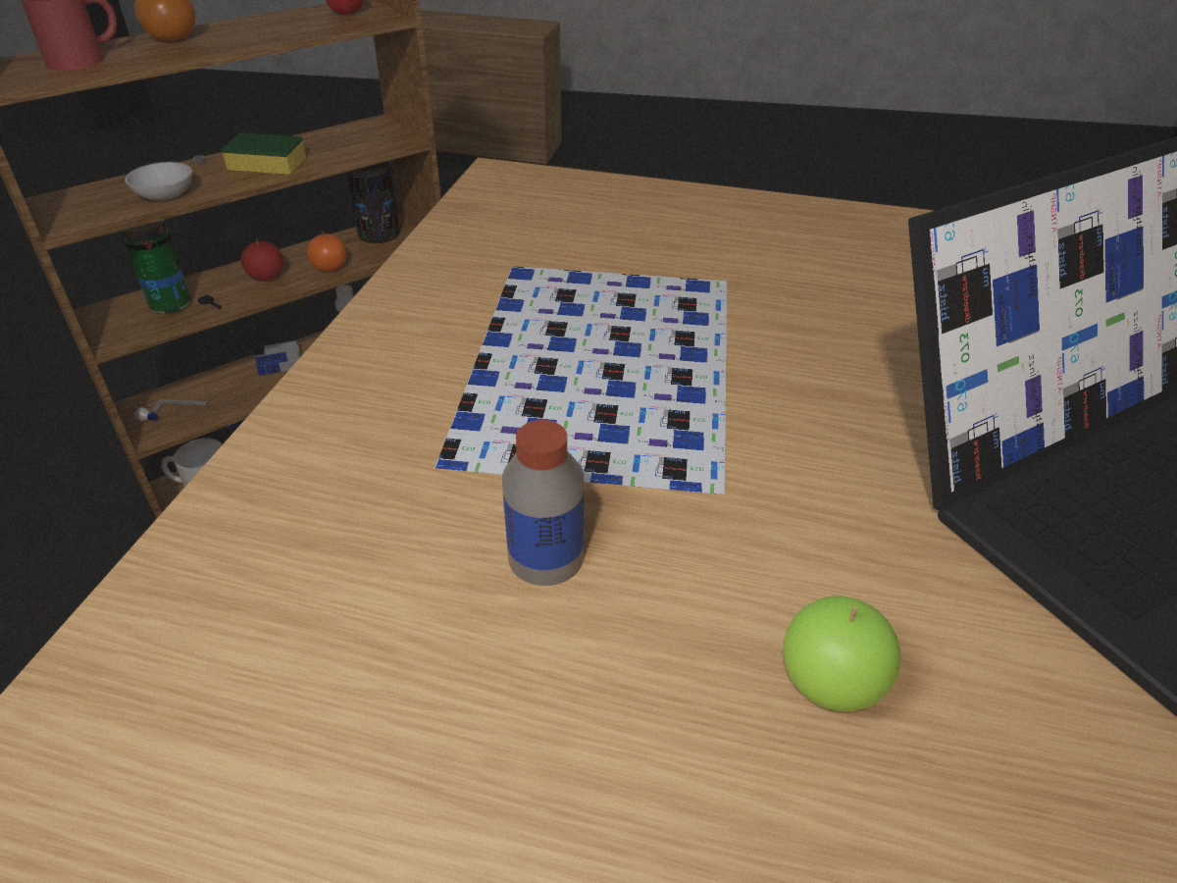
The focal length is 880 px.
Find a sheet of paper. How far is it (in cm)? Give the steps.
Position in the image: (602, 378)
Opposite edges: (473, 365), (724, 387)
Apparent span = sqrt((724 - 473)^2 + (387 - 365)^2) = 252 px
Real span: about 21.0 cm
Depth = focal length * real span / apparent span = 880 * 21.0 / 252 = 73.3 cm
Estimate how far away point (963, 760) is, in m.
0.468
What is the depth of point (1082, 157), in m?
2.893
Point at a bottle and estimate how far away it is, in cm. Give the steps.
Position in the image: (543, 505)
Opposite edges: (503, 502), (584, 502)
Apparent span = 584 - 503 = 81 px
Real span: about 4.8 cm
Depth = focal length * real span / apparent span = 880 * 4.8 / 81 = 52.1 cm
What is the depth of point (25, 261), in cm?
233.0
